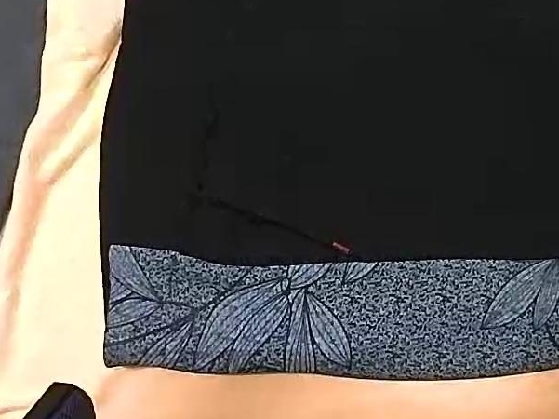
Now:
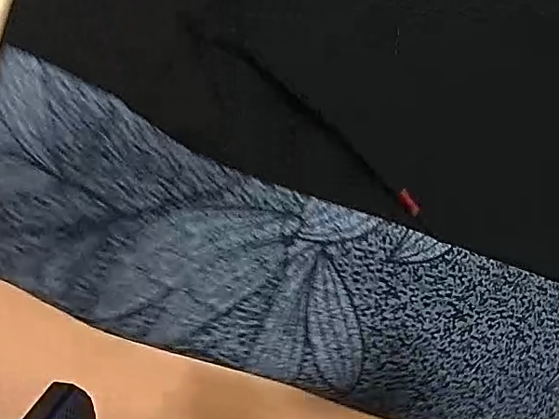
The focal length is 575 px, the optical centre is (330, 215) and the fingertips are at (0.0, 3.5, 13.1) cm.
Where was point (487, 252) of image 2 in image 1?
[401, 258]
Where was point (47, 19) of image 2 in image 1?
[122, 222]
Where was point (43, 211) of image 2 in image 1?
[155, 321]
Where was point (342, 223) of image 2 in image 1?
[311, 273]
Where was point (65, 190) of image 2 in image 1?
[163, 306]
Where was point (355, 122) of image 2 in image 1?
[297, 217]
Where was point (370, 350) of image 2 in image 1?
[351, 336]
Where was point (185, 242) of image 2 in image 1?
[234, 312]
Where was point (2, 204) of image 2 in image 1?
[133, 323]
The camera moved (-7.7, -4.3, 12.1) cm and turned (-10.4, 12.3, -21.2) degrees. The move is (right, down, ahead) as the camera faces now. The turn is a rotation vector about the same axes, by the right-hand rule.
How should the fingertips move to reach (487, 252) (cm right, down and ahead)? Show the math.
Same point in image 1: (401, 258)
Lens distortion: small
Corrected for the turn = (401, 258) rotated by (10.4, -12.3, 21.2) degrees = (278, 155)
Shift in x = 278 - 487 = -209 px
Pixels from centre = 278 - 330 = -52 px
Depth = (focal length * move right - pixels from centre * move ahead) / shift = (575 * (-7.7) - (-52) * 12.1) / (-209) = (-4427.5 - (-629.2)) / (-209) = -3798.3 / (-209) = 18.2 cm
Right of the camera = (x - centre x) * depth / focal length = (487 - 330) * 18.2 / 575 = 5.0 cm
Down from the camera = (y - centre y) * depth / focal length = (252 - 215) * 18.2 / 575 = 1.2 cm
Offset = (right, down, depth) - fingertips = (5.0, 1.2, 18.2) - (0.0, 3.5, 13.1) = (5.0, -2.3, 5.1) cm
Between the fingers? no
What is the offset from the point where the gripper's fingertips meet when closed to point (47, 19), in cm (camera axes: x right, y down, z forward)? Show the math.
Same point in image 1: (122, 222)
Lens distortion: too large to triangulate
Depth: about 15.3 cm
Right of the camera: about -8.6 cm
Down from the camera: about -6.0 cm
Offset = (right, down, depth) - fingertips = (-8.6, -6.0, 15.3) - (0.0, 3.5, 13.1) = (-8.6, -9.5, 2.2) cm
Between the fingers? no
